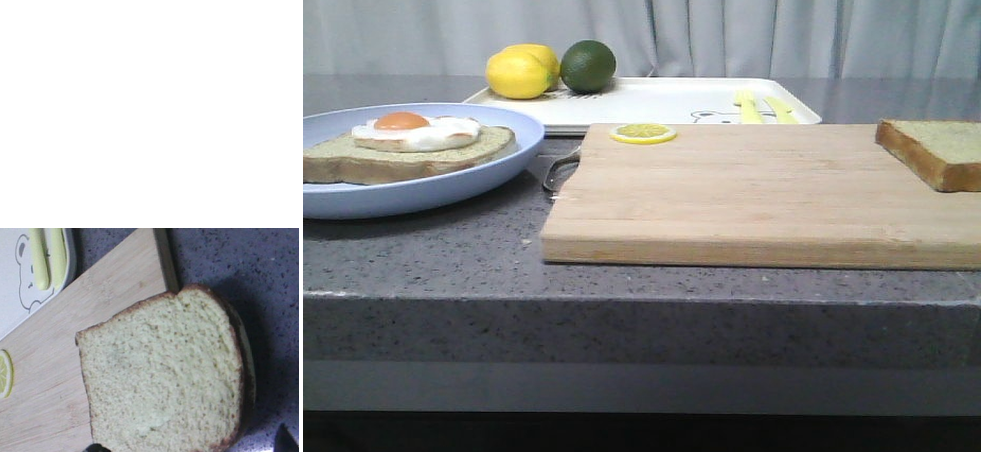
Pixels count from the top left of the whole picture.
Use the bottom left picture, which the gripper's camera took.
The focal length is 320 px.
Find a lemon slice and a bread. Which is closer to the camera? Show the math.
Lemon slice: at (2, 374), depth ≈ 39.1 cm
Bread: at (162, 378), depth ≈ 20.8 cm
Compare the depths: 20.8 < 39.1
Closer: bread
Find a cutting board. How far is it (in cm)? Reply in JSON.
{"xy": [49, 424], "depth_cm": 33.3}
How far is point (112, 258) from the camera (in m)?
0.263
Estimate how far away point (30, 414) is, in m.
0.358
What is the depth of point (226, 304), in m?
0.184
